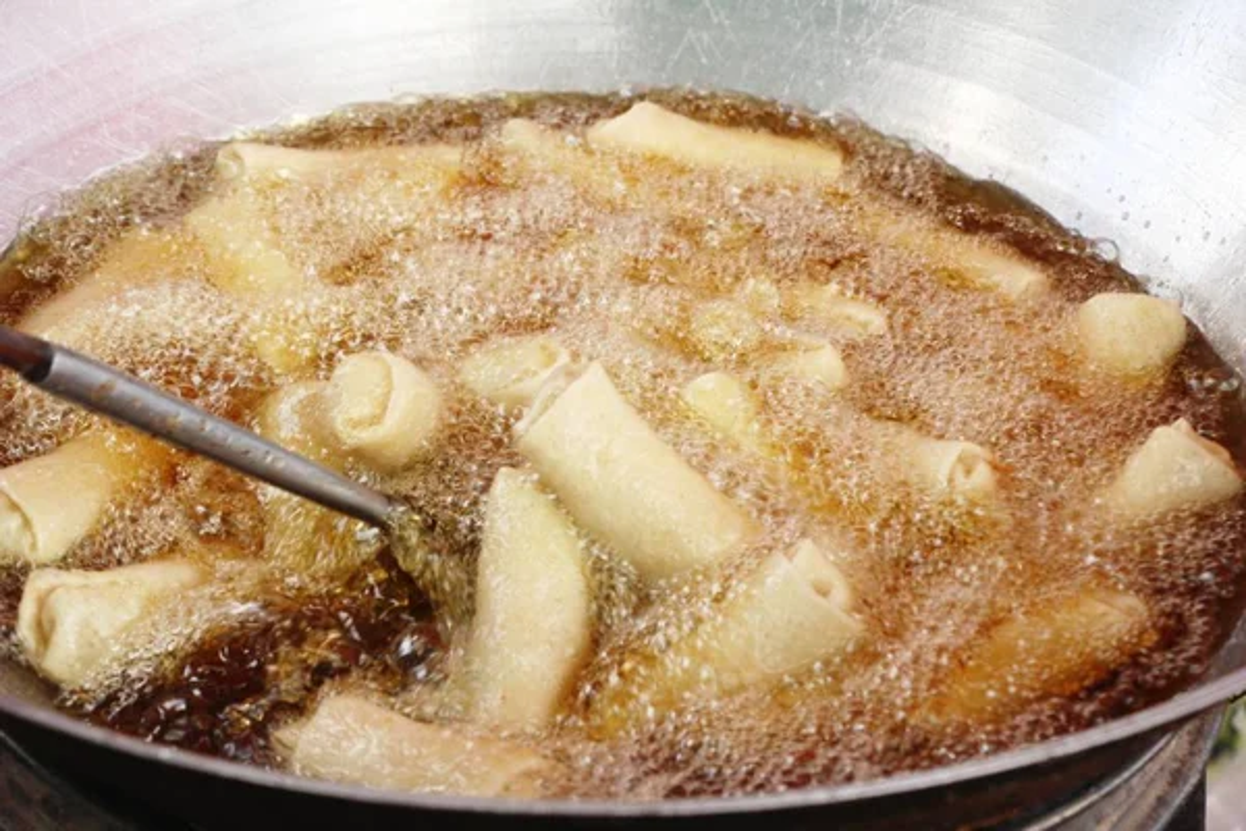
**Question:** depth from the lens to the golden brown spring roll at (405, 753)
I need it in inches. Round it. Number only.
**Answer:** 23

